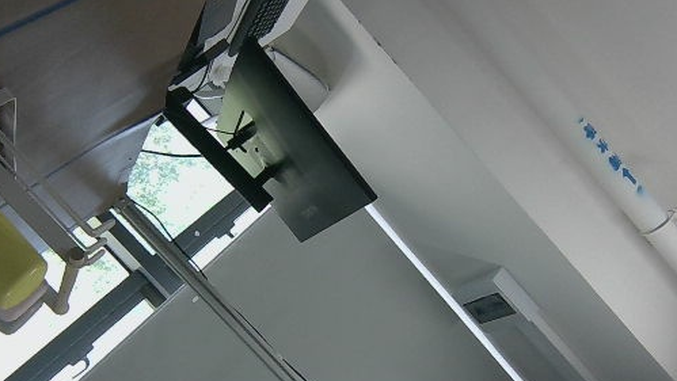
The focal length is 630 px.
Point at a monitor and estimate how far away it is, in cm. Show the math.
Position in the image: (272, 148)
Endpoints: (224, 94), (327, 227)
Span in the image = √((327 − 224)² + (227 − 94)²) = 168 px
True span ≈ 31.4 cm
Distance from the camera = focal length × true span / span in the image = 630 × 31.4 / 168 = 117.8 cm
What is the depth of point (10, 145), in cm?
60.6
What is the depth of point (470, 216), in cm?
255.6
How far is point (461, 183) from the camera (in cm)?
246.9
